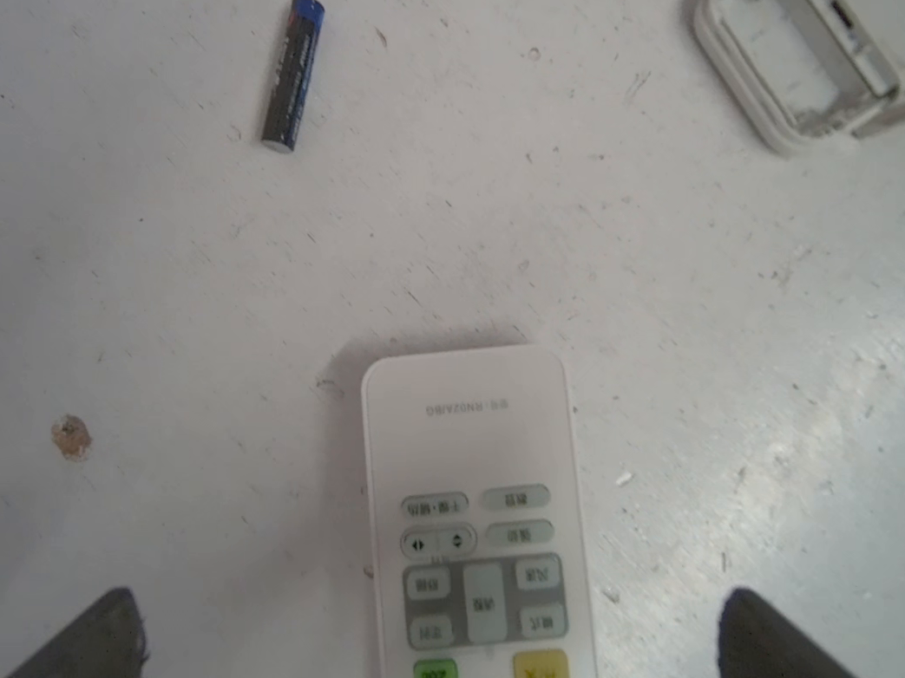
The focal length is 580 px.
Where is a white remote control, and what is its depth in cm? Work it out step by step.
Pixel: (474, 504)
Endpoints: (374, 569), (583, 549)
Apparent span = √((583 - 374)² + (569 - 549)²) = 210 px
Physical span ≈ 5.3 cm
Depth = focal length · physical span / apparent span = 580 · 5.3 / 210 = 14.6 cm
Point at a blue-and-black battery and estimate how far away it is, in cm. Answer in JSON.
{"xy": [306, 16], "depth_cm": 17.8}
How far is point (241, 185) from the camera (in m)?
0.179
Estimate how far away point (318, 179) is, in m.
0.178
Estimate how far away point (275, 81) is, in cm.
17.7
